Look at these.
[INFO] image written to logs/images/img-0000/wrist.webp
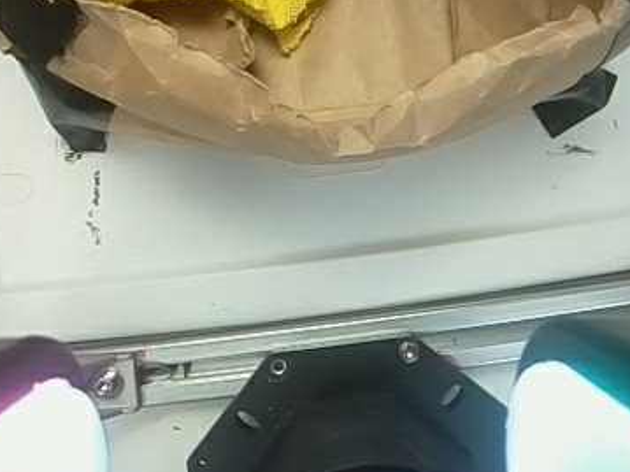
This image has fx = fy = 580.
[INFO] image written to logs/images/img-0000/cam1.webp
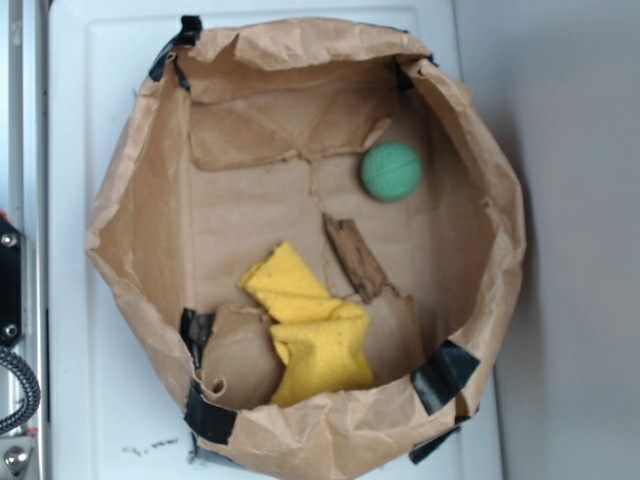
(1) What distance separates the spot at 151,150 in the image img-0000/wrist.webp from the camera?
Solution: ~273 millimetres
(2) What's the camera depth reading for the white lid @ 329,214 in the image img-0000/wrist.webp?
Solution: ~279 millimetres
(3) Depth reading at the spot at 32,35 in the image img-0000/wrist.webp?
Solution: ~160 millimetres
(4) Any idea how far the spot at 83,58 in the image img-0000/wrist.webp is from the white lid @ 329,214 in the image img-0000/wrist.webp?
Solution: ~144 millimetres
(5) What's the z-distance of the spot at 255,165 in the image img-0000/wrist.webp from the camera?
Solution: ~275 millimetres
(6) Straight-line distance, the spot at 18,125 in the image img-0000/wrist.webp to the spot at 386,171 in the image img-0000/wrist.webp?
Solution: ~182 millimetres
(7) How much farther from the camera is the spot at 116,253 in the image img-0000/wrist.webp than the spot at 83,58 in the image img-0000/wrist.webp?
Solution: ~112 millimetres
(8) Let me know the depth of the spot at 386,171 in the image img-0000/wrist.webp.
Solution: ~278 millimetres
